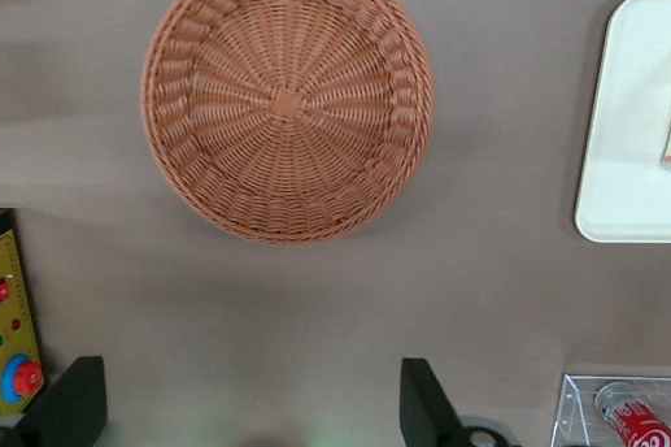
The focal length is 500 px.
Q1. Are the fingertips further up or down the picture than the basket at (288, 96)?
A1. down

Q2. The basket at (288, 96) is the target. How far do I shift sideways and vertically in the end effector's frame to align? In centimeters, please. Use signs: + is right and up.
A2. 0.9, 10.3

